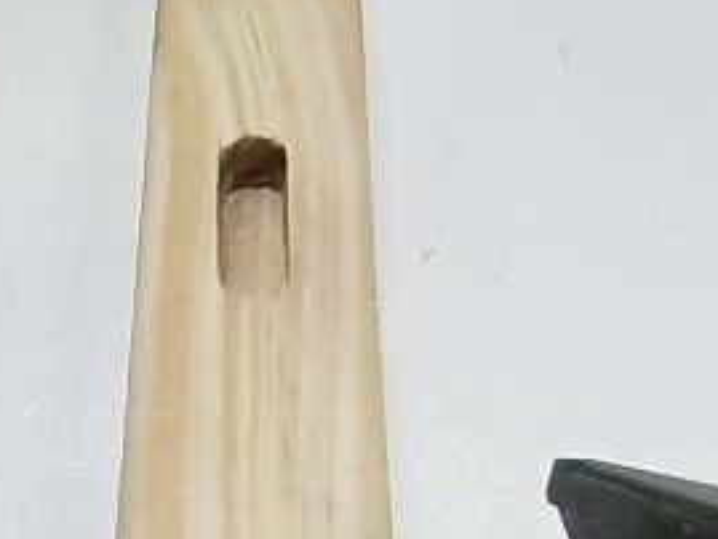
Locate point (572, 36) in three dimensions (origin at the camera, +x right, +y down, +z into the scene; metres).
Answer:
(0.038, -0.043, 0.179)

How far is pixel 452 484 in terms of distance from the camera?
0.124 m

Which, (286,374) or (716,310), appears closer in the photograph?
(286,374)

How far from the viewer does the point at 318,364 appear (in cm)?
11.0

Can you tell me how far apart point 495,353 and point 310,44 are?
0.059m

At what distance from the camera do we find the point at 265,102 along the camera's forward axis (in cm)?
13.5

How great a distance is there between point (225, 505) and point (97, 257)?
0.062 meters

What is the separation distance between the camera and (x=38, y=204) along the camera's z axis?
0.146 m

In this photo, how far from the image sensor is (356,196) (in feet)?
0.419

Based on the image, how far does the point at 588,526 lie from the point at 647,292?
6.4cm

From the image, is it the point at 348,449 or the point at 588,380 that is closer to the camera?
the point at 348,449

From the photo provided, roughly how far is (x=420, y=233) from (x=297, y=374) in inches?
1.91

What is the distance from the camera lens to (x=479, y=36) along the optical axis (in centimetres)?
17.7

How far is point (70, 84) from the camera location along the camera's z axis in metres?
0.163

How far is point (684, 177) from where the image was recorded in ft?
0.529

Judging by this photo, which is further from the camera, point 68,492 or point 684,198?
point 684,198

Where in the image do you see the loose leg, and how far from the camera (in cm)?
(254, 345), 11.0 cm

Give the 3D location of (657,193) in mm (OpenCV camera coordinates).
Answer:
(49, -12, 159)
